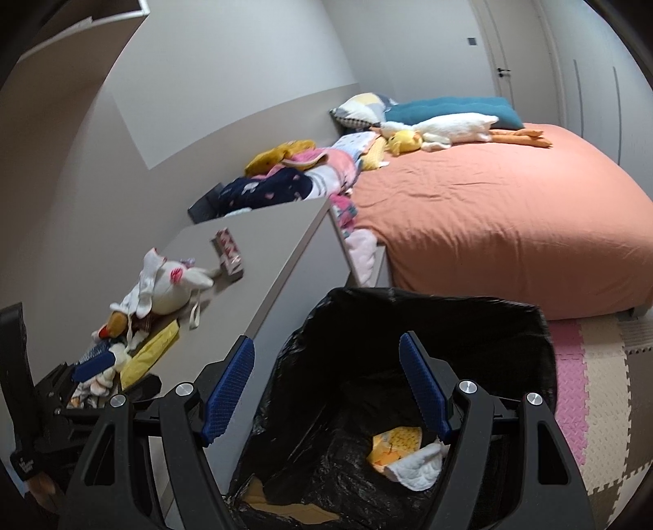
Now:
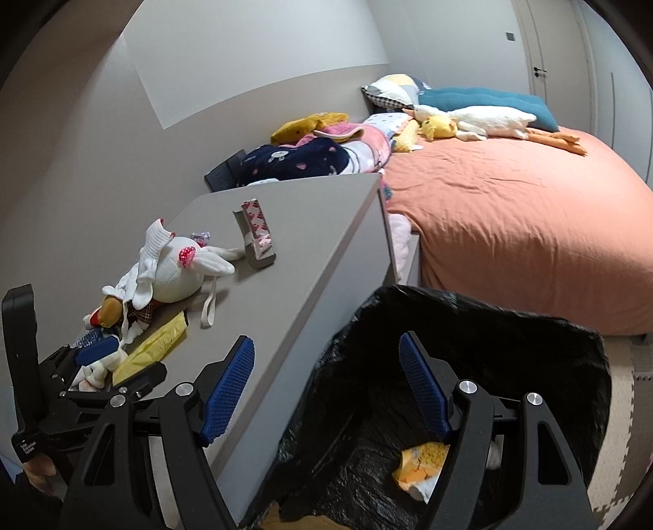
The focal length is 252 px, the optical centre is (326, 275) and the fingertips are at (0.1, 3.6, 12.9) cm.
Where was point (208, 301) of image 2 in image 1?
[194, 308]
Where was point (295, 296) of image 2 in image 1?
[256, 299]
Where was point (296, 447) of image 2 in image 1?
[267, 422]
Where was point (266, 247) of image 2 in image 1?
[236, 264]
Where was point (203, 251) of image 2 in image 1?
[189, 271]
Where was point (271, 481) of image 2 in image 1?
[248, 455]
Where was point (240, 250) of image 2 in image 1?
[217, 269]
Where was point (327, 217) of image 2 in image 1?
[283, 238]
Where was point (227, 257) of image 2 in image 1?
[208, 275]
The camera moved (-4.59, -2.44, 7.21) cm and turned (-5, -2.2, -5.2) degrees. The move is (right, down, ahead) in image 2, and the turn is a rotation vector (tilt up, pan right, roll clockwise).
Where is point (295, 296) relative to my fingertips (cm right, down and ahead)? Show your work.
Match in image 1: (256, 299)
Lens distortion: too large to triangulate
Estimated depth ~ 23.0 cm
Right of the camera = (x - centre x) * depth / focal length = (295 - 326) * 23.0 / 252 = -2.8 cm
Down from the camera = (y - centre y) * depth / focal length = (296 - 275) * 23.0 / 252 = 1.9 cm
From the fingertips = (right, down, depth) - fingertips = (-2.8, 1.9, 23.0) - (0.1, 3.6, 12.9) = (-2.9, -1.7, 10.1) cm
Is that point where the fingertips would close? no
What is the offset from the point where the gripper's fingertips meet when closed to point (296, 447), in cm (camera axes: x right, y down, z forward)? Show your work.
Match in image 1: (267, 422)
Lens distortion: too large to triangulate
Estimated depth ~ 21.2 cm
Right of the camera ~ -3.1 cm
Down from the camera ~ 17.6 cm
From the fingertips = (right, down, depth) - fingertips = (-3.1, 17.6, 21.2) - (0.1, 3.6, 12.9) = (-3.2, 14.0, 8.3) cm
Is that point where the fingertips would close? no
